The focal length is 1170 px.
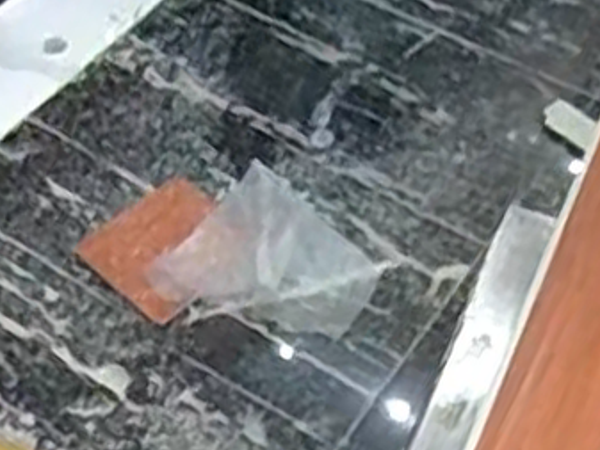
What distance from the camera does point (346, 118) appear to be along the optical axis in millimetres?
1053

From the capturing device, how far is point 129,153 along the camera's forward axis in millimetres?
1010

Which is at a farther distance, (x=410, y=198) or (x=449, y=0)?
(x=449, y=0)

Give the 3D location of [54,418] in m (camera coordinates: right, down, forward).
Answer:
(-0.177, 0.139, 0.832)

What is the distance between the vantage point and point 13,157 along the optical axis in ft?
3.29

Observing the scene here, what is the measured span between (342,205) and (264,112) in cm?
13.5

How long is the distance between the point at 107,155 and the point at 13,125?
0.10 metres

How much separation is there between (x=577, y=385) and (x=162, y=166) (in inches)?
21.89

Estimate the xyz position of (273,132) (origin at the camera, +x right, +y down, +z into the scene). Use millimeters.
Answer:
(-24, -82, 1036)

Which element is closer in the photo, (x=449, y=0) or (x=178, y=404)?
(x=178, y=404)

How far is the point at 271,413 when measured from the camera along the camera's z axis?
84.2 cm

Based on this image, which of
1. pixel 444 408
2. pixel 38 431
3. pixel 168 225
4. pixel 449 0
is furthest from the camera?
pixel 449 0

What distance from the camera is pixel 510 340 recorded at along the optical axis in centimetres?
53.2

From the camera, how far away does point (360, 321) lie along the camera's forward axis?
89.4cm

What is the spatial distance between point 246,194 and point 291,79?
170 millimetres

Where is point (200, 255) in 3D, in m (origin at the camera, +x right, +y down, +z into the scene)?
(-0.079, 0.024, 0.924)

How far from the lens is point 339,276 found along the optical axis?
92.0 cm

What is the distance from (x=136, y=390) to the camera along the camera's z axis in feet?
2.78

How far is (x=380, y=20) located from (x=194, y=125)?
232 millimetres

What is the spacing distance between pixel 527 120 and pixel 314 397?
354 millimetres

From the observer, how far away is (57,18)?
113.1 cm

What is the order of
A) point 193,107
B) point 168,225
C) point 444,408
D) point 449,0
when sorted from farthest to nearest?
point 449,0, point 193,107, point 168,225, point 444,408

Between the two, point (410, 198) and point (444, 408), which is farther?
point (410, 198)
